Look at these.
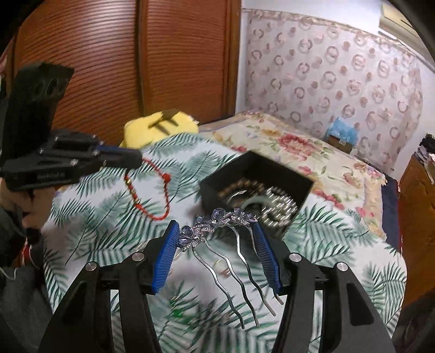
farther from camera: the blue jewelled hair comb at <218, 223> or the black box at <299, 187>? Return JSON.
{"result": "black box"}
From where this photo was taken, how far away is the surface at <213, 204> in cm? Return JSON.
{"result_cm": 22.4}
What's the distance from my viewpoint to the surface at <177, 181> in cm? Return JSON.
{"result_cm": 31.5}
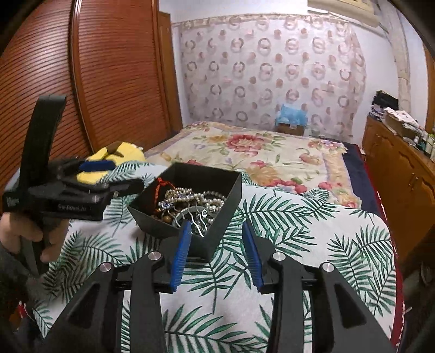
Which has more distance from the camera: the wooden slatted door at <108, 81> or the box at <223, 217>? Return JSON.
{"result": "wooden slatted door"}
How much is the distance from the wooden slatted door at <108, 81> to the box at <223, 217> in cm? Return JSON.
{"result_cm": 105.5}
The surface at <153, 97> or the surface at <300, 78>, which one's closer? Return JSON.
{"result": "surface at <153, 97>"}
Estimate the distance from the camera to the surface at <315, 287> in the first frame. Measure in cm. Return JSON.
{"result_cm": 6.3}
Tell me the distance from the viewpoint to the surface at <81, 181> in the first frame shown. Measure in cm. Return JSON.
{"result_cm": 31.0}
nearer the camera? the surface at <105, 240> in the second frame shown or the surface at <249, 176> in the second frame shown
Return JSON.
{"result": "surface at <105, 240> in the second frame shown"}
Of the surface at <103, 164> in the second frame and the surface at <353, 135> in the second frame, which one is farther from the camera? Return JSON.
{"result": "surface at <353, 135> in the second frame"}
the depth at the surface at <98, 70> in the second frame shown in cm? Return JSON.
{"result_cm": 60.7}
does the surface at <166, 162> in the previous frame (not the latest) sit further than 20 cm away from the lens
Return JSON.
{"result": true}
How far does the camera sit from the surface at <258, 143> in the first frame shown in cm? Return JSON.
{"result_cm": 102.5}
